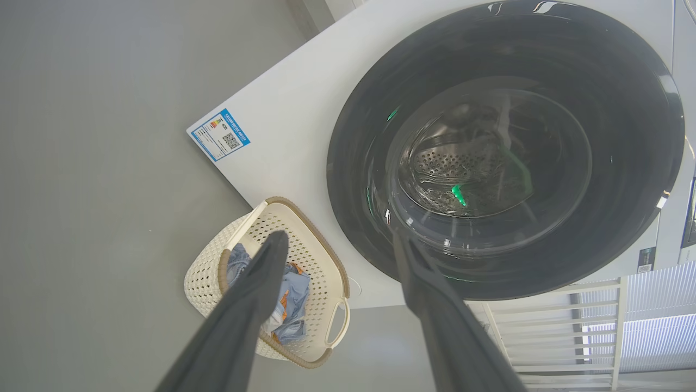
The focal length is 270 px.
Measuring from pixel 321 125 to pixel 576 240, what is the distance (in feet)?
1.46

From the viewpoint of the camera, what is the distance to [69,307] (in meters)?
0.30

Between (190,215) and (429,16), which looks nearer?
(429,16)

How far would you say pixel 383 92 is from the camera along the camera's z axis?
33.5 cm

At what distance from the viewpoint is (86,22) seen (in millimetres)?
390

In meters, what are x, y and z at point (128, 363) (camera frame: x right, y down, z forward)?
(-0.276, 0.217, 0.328)

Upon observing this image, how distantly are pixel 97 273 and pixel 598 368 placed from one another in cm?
278.4

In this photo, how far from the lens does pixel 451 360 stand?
6.1 cm

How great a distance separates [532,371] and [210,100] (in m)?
2.73

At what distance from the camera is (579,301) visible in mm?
1521

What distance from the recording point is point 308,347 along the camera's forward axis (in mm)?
500

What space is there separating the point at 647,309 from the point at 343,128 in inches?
88.73

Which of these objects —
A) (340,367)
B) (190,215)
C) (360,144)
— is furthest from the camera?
(340,367)

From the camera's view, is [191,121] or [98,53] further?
[191,121]

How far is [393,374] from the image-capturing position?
2.996ft

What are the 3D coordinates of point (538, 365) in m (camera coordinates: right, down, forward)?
(1.430, 1.295, 1.954)

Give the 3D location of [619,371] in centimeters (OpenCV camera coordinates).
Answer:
(185.3, 122.2, 171.9)

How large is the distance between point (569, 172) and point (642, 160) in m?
0.08

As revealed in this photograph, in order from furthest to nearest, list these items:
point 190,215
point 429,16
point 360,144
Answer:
point 190,215
point 360,144
point 429,16

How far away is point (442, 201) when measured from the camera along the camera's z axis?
0.51 meters

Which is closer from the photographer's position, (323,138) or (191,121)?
(323,138)

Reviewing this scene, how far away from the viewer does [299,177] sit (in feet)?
1.56

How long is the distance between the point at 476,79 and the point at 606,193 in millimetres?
256
